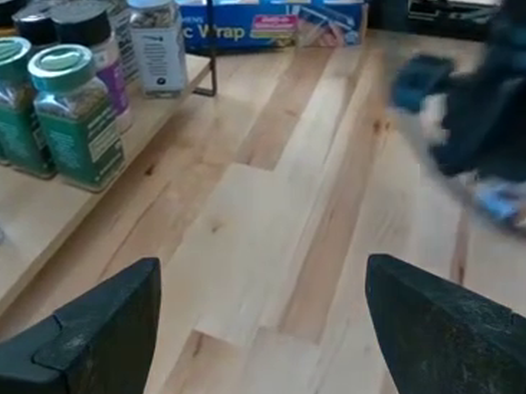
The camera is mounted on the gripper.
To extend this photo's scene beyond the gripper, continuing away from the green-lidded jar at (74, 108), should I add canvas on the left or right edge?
Right.
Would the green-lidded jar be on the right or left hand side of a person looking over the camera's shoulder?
Left.
